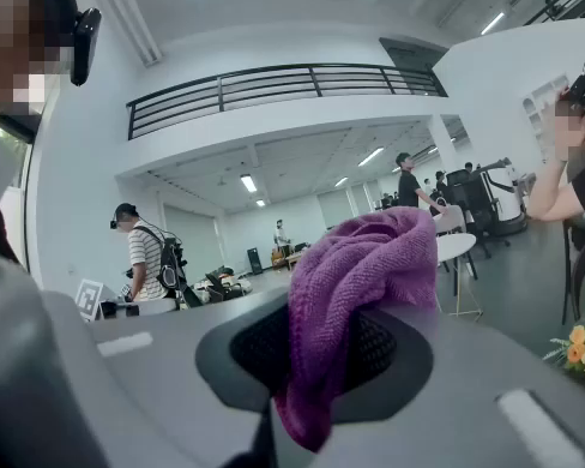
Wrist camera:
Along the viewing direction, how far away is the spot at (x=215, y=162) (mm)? 2884 mm
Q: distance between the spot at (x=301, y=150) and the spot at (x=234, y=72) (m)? 1.838 m
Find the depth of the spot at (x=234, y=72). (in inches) 82.7 in
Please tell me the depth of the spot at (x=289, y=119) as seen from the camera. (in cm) 205.1 cm
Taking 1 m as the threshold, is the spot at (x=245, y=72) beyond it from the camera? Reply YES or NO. YES
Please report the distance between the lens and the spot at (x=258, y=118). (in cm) 202.2 cm
